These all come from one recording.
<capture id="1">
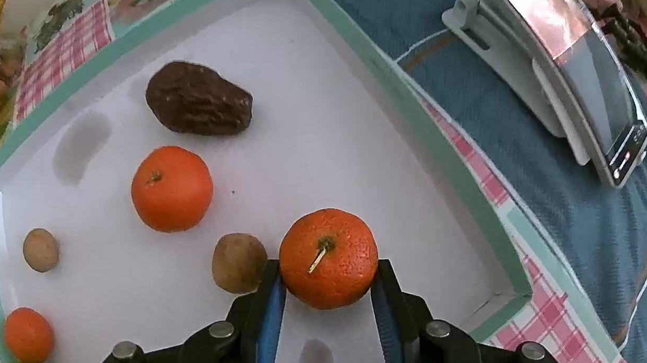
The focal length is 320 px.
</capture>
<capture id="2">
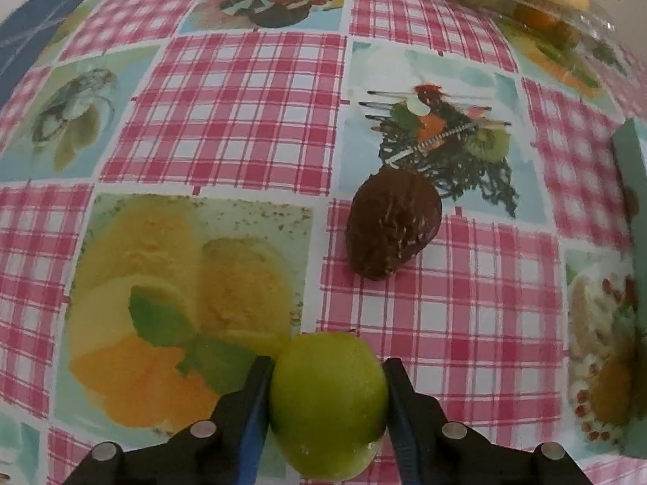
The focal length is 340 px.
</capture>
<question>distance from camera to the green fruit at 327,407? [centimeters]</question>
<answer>8.9</answer>
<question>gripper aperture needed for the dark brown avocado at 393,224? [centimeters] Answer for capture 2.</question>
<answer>4.3</answer>
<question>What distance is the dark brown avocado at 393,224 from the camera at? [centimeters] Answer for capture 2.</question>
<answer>12.0</answer>
